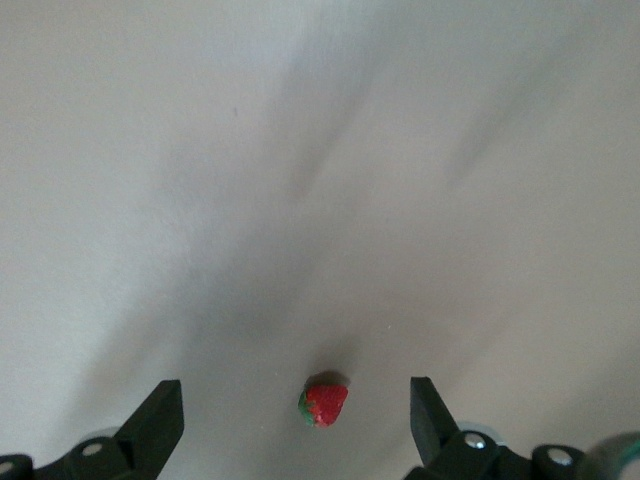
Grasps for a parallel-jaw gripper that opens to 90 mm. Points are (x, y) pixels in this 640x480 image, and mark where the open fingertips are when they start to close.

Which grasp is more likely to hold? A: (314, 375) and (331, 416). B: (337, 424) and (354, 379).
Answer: A

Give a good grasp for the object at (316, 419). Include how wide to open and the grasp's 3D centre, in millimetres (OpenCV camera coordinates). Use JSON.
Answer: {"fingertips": [[280, 392], [358, 408]], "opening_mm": 65, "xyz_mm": [-2, 125, 303]}

